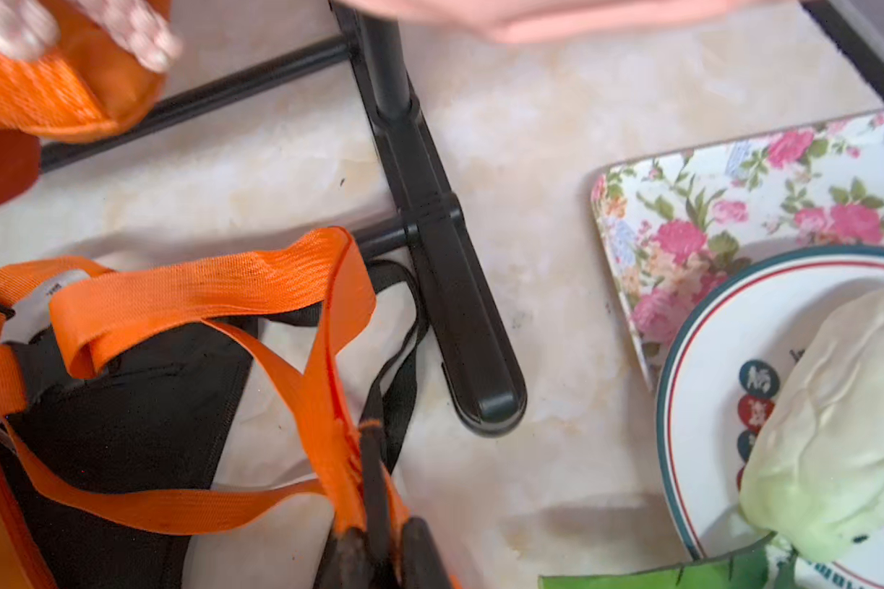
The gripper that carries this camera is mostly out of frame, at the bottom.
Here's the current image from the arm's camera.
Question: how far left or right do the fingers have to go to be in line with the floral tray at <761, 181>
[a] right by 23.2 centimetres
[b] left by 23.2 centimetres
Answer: a

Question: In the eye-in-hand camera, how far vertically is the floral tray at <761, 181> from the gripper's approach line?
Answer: up by 0.2 centimetres

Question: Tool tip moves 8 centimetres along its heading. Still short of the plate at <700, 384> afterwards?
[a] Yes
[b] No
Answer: a

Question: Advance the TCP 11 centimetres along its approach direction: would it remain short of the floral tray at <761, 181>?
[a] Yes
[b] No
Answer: a

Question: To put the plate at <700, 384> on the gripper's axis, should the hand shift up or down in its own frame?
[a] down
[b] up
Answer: a

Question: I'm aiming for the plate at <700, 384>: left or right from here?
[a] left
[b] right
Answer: b

